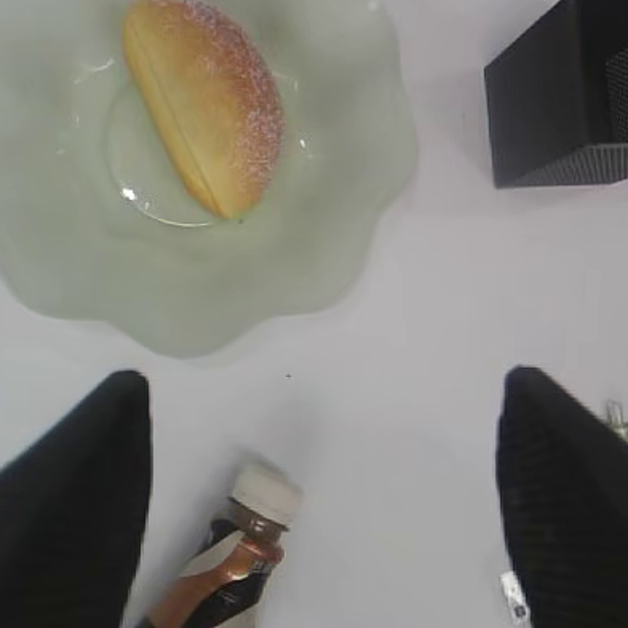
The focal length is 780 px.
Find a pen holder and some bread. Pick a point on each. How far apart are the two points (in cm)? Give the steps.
Pen holder: pixel (614, 88), depth ~ 44.1 cm
Bread: pixel (205, 80), depth ~ 36.2 cm
Difference in the image plane ~ 21.8 cm
Depth difference = 44.1 - 36.2 = 7.9 cm
Straight-line distance = sqrt(difference in the image plane**2 + depth difference**2) = sqrt(21.8**2 + 7.9**2) = 23.2 cm
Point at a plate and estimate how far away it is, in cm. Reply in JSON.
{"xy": [51, 149], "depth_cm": 39.6}
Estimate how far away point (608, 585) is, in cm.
8.1
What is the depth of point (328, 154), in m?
0.42
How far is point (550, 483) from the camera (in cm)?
9.7
